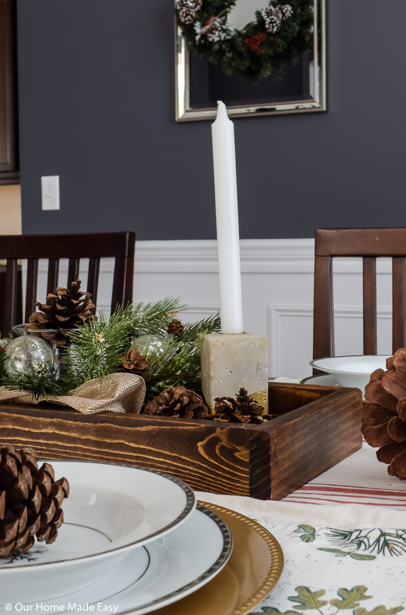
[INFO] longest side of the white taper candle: 25.3 cm
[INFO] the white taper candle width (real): 2.2 cm
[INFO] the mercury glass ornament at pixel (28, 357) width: 5.2 cm
